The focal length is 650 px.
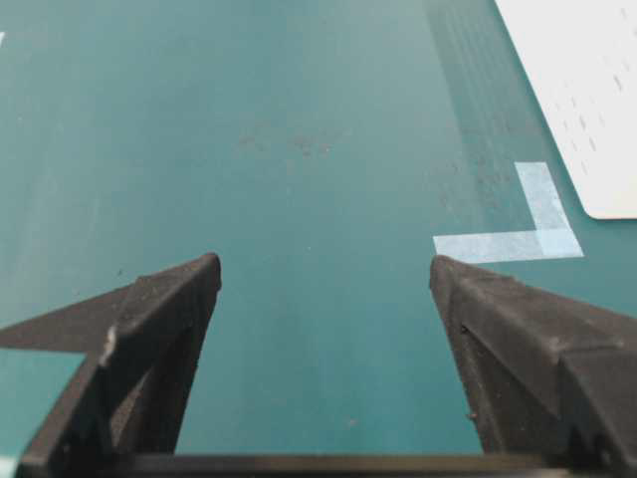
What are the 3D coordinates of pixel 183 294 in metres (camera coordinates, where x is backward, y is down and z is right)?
(-0.124, 0.009, -0.025)

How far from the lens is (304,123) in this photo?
1.205 ft

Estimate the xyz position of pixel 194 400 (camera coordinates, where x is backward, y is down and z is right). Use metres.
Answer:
(-0.261, 0.061, -0.048)

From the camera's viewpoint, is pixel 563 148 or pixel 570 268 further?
pixel 563 148

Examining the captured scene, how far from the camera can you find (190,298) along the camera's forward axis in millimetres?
129

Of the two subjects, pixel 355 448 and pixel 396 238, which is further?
pixel 396 238

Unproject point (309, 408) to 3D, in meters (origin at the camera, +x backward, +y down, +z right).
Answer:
(-0.262, 0.065, -0.002)

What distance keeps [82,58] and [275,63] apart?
117 mm

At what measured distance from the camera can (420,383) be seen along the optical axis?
0.27 metres

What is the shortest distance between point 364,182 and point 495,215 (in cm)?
6.9

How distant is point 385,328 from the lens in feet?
0.94

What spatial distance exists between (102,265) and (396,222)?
0.14 metres

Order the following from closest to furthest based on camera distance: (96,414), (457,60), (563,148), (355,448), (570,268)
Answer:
(96,414) < (355,448) < (570,268) < (563,148) < (457,60)

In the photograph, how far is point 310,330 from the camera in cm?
28.5

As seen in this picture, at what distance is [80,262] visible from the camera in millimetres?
299

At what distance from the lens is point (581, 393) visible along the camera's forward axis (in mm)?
85

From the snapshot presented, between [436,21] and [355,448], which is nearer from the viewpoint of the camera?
[355,448]

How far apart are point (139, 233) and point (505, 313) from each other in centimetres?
23.4

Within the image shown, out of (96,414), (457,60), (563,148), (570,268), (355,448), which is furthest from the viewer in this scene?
(457,60)

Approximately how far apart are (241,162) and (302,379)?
0.428 ft

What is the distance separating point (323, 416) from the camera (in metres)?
0.26

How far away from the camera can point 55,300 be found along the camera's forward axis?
286mm

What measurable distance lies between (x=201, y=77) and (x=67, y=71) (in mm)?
80
